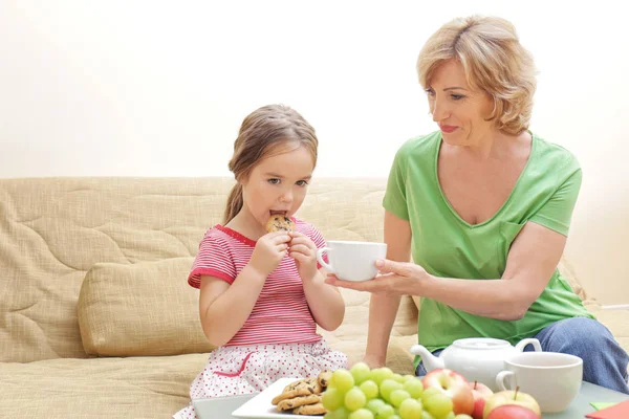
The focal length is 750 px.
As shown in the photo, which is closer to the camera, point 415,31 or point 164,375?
point 164,375

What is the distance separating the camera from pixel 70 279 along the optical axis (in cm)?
222

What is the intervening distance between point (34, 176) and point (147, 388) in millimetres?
1158

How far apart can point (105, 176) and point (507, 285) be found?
147cm

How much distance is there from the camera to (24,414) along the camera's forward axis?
1.57 metres

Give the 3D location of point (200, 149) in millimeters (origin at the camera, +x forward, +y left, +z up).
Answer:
(2803, 426, 226)

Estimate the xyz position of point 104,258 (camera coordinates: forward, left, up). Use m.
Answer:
(2.26, 0.63, -0.15)

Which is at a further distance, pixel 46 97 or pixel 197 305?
pixel 46 97

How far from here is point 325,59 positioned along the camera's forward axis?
3.01 metres

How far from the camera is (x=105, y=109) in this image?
2.67m

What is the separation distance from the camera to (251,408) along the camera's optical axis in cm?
113

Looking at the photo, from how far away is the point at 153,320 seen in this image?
2080 mm

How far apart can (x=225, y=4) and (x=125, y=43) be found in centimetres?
42

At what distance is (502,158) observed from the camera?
1735 mm

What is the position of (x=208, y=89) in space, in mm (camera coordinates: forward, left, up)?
(2818, 401, 452)

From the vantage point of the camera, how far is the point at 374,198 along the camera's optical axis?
2555mm

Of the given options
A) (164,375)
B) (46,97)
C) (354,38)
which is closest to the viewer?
(164,375)

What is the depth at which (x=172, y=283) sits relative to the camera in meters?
2.15

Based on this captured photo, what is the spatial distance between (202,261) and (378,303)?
0.45 metres

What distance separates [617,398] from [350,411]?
1.67ft

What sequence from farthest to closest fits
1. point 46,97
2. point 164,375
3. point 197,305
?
point 46,97 > point 197,305 > point 164,375

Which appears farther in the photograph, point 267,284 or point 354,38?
point 354,38

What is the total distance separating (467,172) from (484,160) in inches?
1.9
